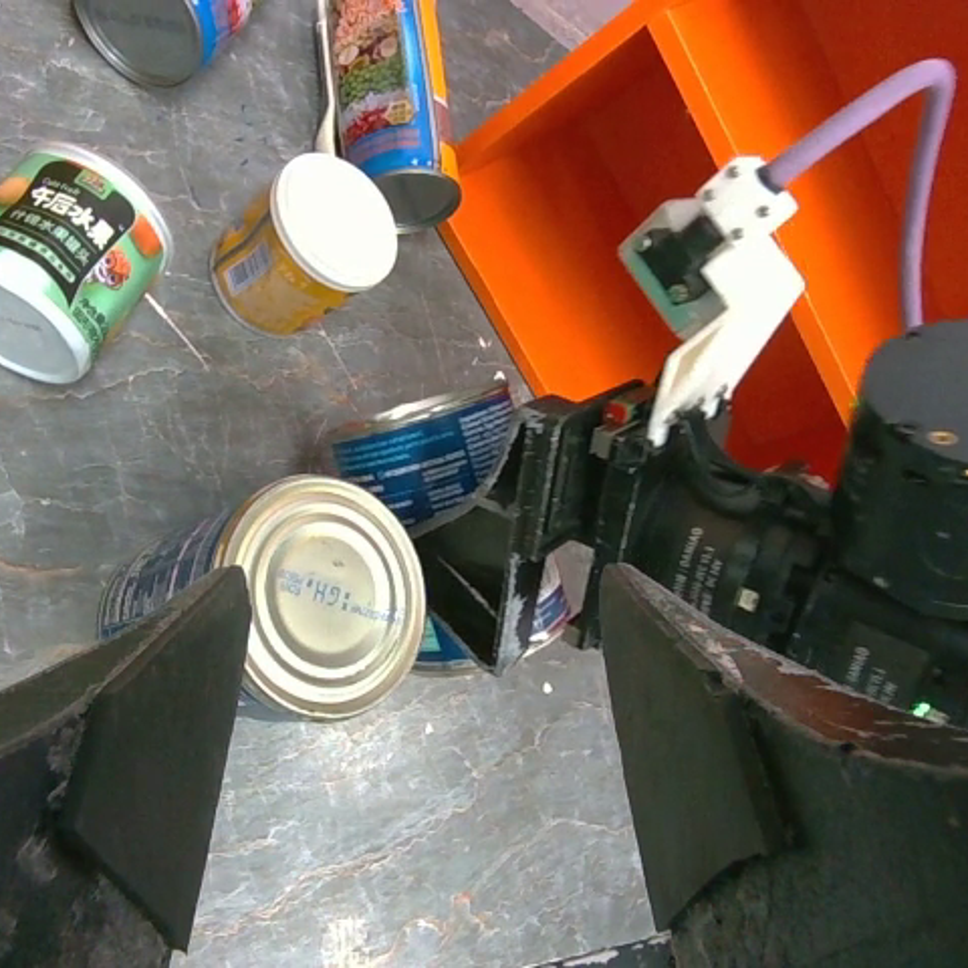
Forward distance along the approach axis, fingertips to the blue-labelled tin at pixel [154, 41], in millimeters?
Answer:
Approximately 318 millimeters.
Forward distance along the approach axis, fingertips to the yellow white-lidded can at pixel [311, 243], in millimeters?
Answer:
Approximately 226 millimeters.
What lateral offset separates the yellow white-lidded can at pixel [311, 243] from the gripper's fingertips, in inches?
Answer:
Left by 2.0 inches.
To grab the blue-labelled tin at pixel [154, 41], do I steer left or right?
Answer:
Left.
